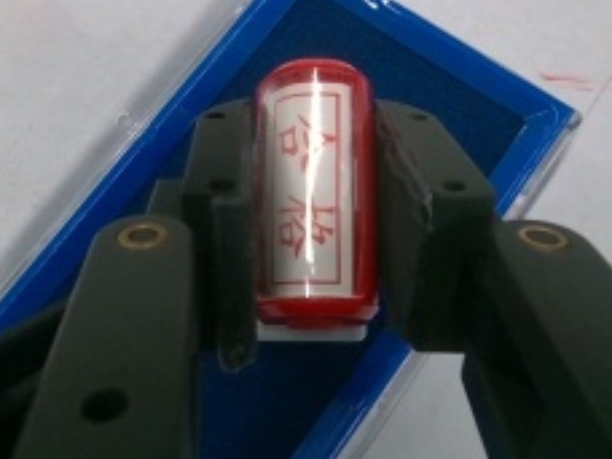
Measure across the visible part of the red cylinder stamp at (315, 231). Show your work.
True size ≈ 4.8 cm
Endpoints: (315, 60), (315, 328)
Apparent size = 328 − 60 = 268 px
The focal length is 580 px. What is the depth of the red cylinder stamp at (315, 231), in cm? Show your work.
Distance from the camera = focal length × true size ÷ apparent size = 580 × 4.8 ÷ 268 = 10.4 cm
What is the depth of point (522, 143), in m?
0.140
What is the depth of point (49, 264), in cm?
13.8
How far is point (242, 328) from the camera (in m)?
0.089
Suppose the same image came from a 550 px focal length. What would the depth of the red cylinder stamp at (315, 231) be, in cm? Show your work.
Distance from the camera = focal length × true size ÷ apparent size = 550 × 4.8 ÷ 268 = 9.9 cm
